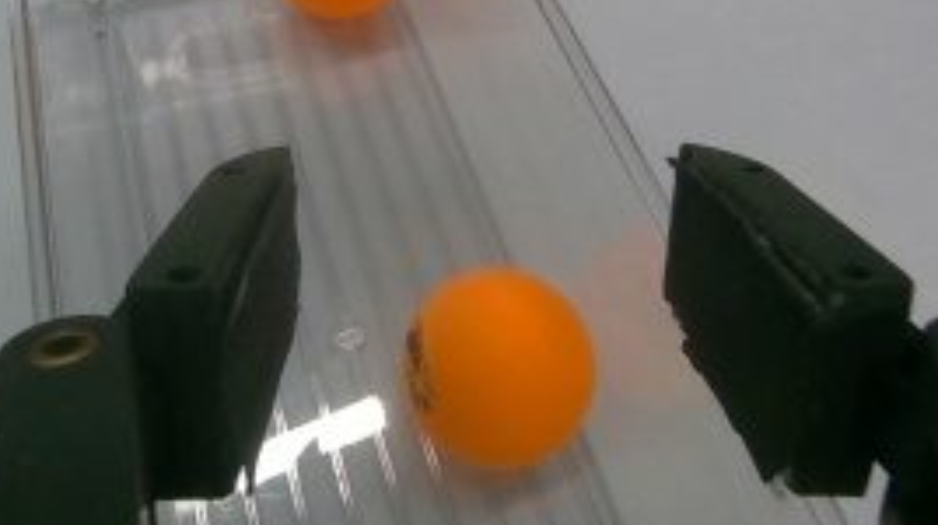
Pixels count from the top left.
Q1. What's the depth of the orange ball at (498,348) in this frame? Report lengths in inches. No need to be exact. Spell it out.
A1. Six inches

Q2. Camera distance of the tray? Report lengths in inches. No need to be exact. Spell it out.
A2. Nine inches

Q3. For the orange ball at (498,348), is its width over 0.95 inches?
A3. Yes

